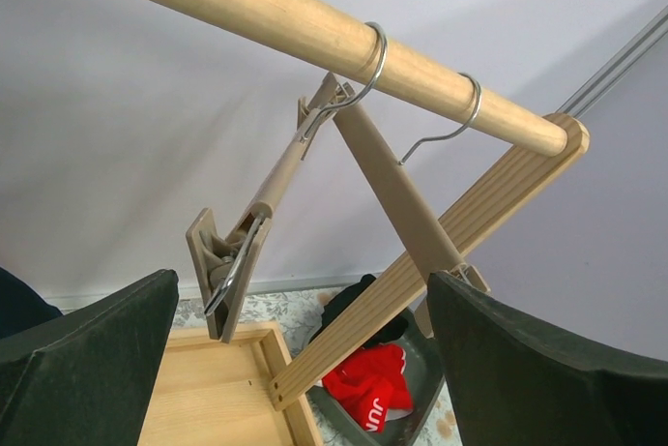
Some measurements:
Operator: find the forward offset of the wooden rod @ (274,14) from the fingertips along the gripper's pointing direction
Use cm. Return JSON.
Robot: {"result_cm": 9.8}
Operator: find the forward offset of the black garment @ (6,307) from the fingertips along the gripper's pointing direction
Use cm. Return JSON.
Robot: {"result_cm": 12.1}
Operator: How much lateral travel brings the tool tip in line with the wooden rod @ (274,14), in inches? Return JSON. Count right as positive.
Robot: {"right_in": -0.5}
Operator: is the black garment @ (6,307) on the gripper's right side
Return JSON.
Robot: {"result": false}
